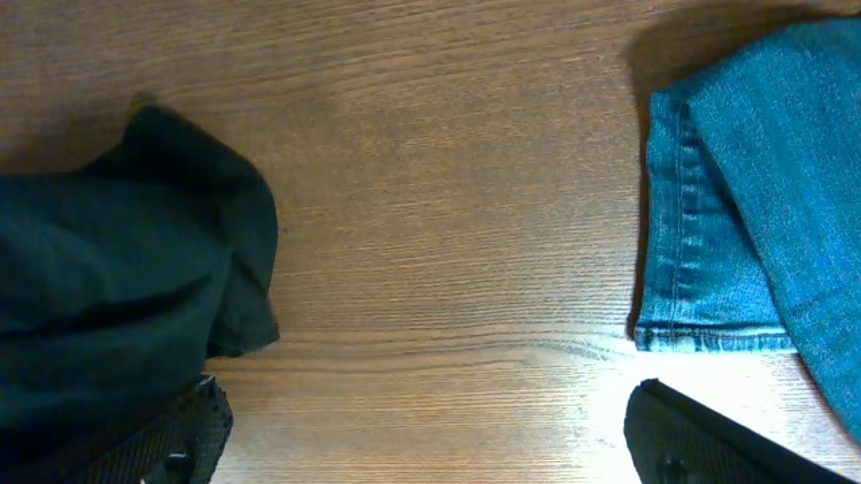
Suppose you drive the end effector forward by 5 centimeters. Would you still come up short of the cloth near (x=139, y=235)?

yes

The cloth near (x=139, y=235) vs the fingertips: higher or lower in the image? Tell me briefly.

The cloth near (x=139, y=235) is higher in the image.

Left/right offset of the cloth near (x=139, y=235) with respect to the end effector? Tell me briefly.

For the cloth near (x=139, y=235): 13.4 centimeters left.

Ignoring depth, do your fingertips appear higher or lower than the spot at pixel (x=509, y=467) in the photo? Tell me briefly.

The fingertips are higher in the photo.

